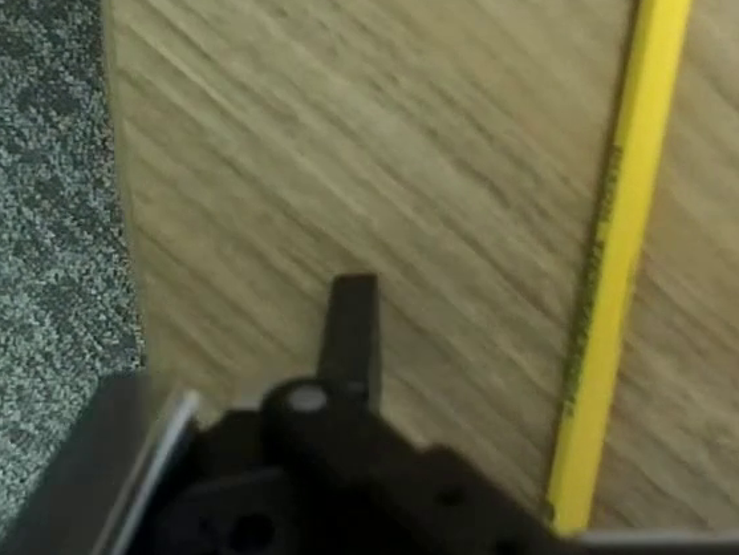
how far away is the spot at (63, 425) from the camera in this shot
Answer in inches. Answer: I'd say 41.1 inches.
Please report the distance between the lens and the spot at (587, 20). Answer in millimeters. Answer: Close to 146 millimeters.
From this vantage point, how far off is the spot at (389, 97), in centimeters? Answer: It's 15.5 centimeters away.
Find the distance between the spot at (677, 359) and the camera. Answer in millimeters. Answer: The depth is 157 millimeters.
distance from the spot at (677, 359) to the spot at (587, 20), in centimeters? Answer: Roughly 5.7 centimeters in a straight line.
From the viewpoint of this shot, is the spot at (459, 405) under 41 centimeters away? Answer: Yes
